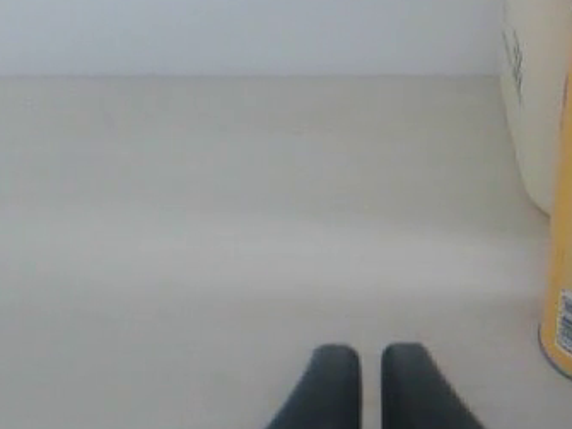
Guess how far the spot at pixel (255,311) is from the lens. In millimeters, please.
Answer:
428 millimeters
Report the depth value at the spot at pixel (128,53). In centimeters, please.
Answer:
69 centimeters
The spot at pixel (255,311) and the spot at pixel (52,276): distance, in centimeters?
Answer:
12 centimeters
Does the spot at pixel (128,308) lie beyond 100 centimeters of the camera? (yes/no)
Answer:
no
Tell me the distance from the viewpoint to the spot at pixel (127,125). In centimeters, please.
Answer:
63 centimeters
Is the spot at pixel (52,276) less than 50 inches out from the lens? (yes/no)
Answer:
yes
